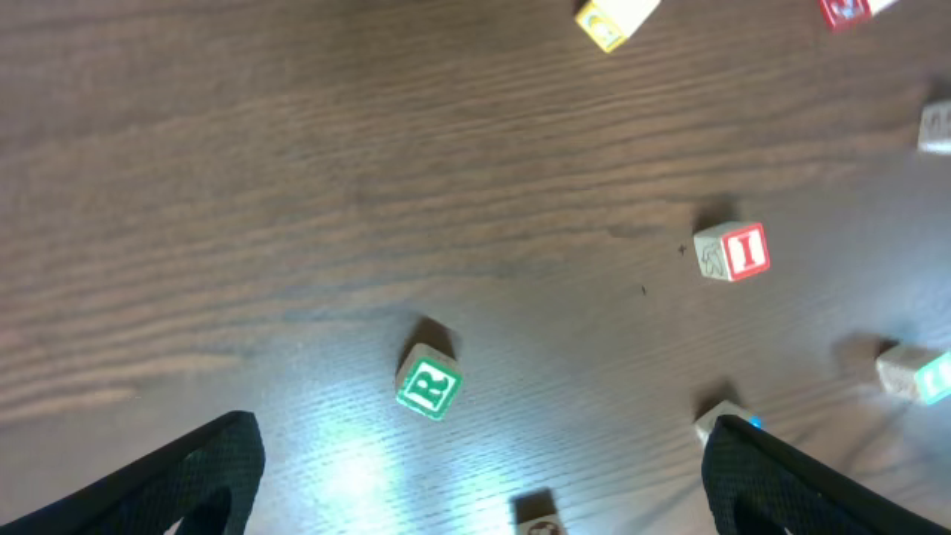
### Estimate the camera's range to the block at (728, 244). No need to be exact. Tell me briefly.
Seen from the camera, the block at (728, 244) lies at a depth of 298 mm.

### Looking at the image, does the block at (728, 244) sit to the right of the end effector?
Yes.

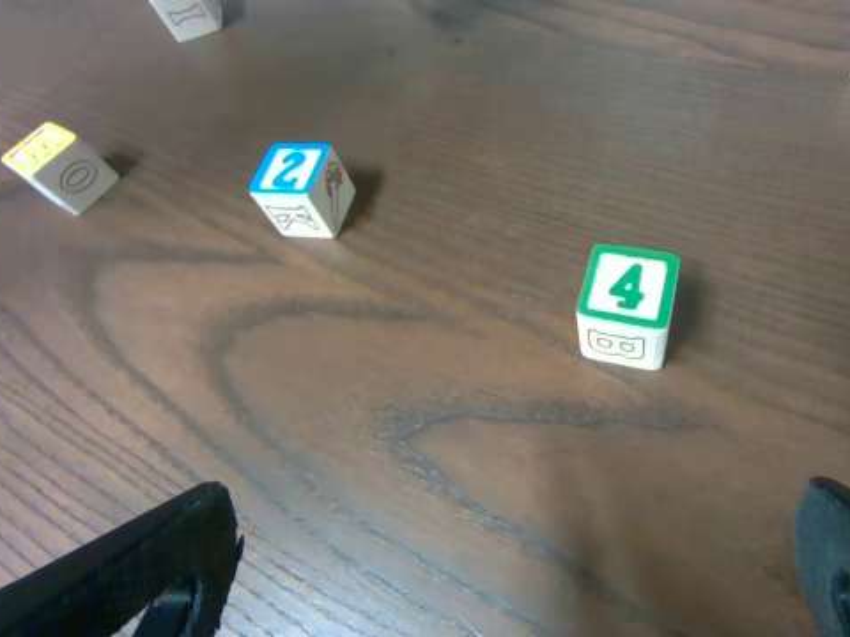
### Estimate the camera's range to the block at (627, 294). No need to be exact. Tell me briefly.
Seen from the camera, the block at (627, 294) lies at a depth of 187 mm.

### Looking at the image, does the block at (627, 294) sit to the right of the end effector?
Yes.

